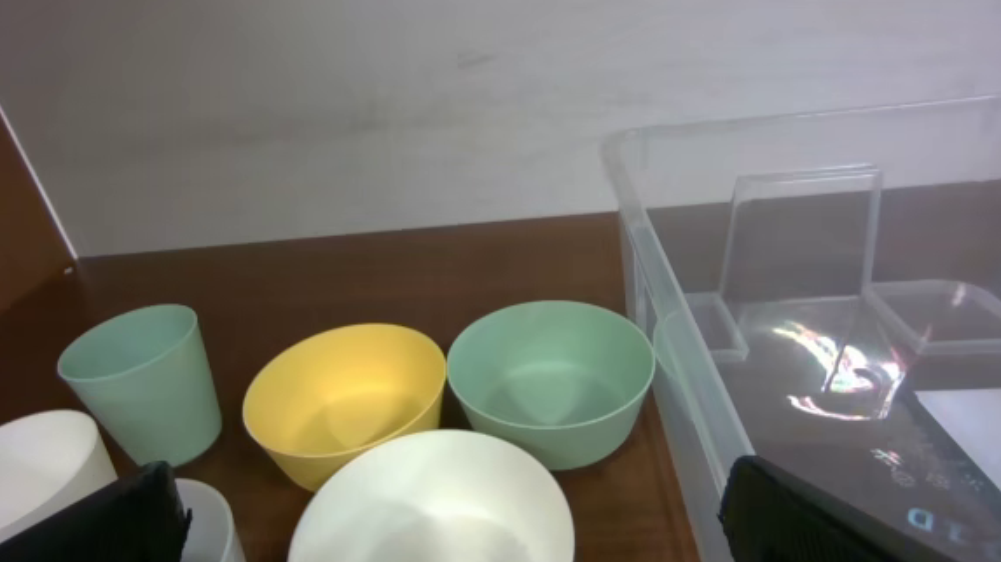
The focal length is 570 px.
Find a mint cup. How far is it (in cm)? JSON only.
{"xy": [552, 360], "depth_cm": 38.8}
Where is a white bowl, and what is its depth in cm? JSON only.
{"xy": [435, 524], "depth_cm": 28.4}
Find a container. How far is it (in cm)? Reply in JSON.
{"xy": [820, 226], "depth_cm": 39.6}
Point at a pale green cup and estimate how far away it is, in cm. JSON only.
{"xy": [156, 416], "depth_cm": 32.3}
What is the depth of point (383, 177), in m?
0.616
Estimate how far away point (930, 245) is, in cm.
39.8
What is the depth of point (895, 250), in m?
0.402
